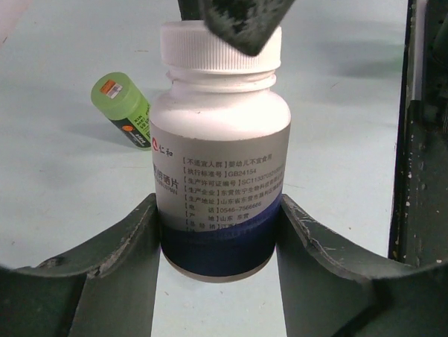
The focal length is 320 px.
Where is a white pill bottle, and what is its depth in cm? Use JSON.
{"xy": [221, 153], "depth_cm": 10.0}
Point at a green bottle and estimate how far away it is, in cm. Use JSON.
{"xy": [122, 109], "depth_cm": 35.7}
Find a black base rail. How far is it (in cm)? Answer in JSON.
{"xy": [445, 168], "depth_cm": 34.0}
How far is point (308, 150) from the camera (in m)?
0.39
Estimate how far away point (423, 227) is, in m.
0.32
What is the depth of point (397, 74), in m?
0.40
